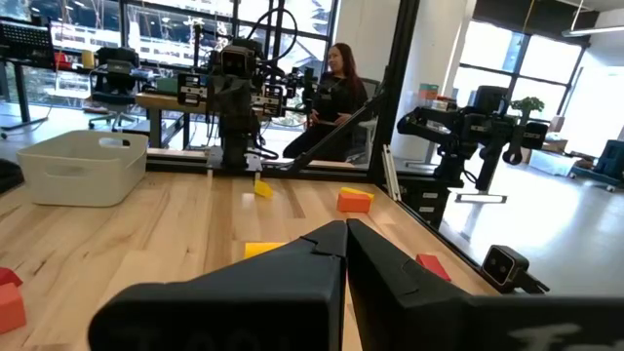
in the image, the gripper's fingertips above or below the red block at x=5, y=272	above
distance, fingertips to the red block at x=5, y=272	38 centimetres
